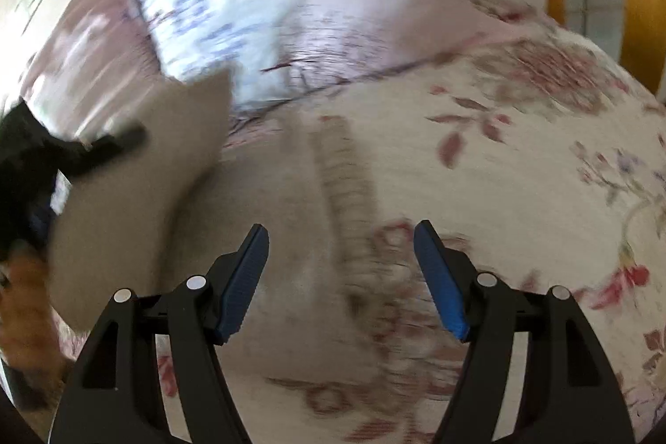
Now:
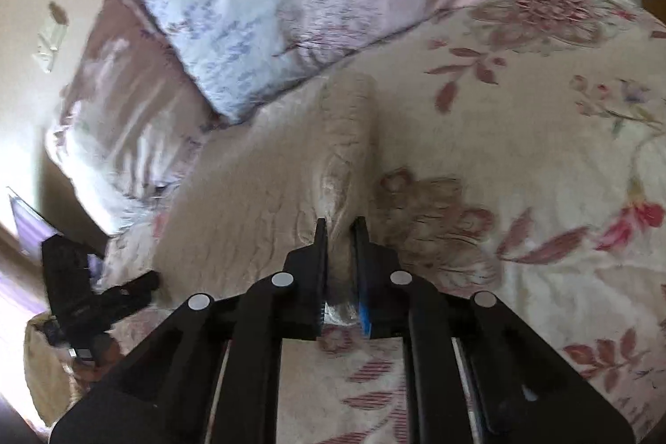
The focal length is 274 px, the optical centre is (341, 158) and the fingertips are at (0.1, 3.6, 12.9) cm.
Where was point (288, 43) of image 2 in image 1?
[280, 59]
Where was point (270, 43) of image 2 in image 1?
[261, 56]
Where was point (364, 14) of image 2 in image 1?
[369, 44]
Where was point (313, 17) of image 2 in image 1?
[314, 37]
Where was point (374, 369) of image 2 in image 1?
[374, 429]
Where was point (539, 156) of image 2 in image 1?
[540, 218]
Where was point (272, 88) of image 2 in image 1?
[252, 105]
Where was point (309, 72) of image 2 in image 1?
[295, 94]
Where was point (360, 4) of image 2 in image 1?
[367, 33]
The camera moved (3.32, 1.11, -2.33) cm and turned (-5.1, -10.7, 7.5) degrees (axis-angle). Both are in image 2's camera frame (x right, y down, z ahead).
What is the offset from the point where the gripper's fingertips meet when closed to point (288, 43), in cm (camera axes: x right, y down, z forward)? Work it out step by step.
In image 1: (280, 59)
Lens distortion: small
Without the rotation = (280, 59) rotated by (5.1, 10.7, -7.5) degrees = (317, 39)
Parallax in x = 317 - 288 = 29 px
Pixels from centre = 317 - 341 = -24 px
Depth = (focal length * move right - pixels from centre * move ahead) / parallax = (274 * 3.32 - (-24) * (-2.33)) / 29 = (909.68 - 55.92) / 29 = 853.76 / 29 = 29.4 cm
Right of the camera ~ -6.3 cm
Down from the camera ~ -13.3 cm
From the fingertips = (right, down, depth) - fingertips = (-6.3, -13.3, 29.4) - (0.1, 3.6, 12.9) = (-6.4, -16.9, 16.5) cm
Between the fingers? no
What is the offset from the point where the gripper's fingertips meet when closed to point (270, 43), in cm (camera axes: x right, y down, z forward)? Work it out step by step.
In image 1: (261, 56)
Lens distortion: small
Without the rotation = (261, 56) rotated by (5.1, 10.7, -7.5) degrees = (298, 40)
Parallax in x = 298 - 270 = 28 px
Pixels from centre = 298 - 341 = -43 px
Depth = (focal length * move right - pixels from centre * move ahead) / parallax = (274 * 3.32 - (-43) * (-2.33)) / 28 = (909.68 - 100.19) / 28 = 809.49 / 28 = 28.9 cm
Right of the camera ~ -8.3 cm
Down from the camera ~ -13.2 cm
From the fingertips = (right, down, depth) - fingertips = (-8.3, -13.2, 28.9) - (0.1, 3.6, 12.9) = (-8.4, -16.8, 16.0) cm
Between the fingers? no
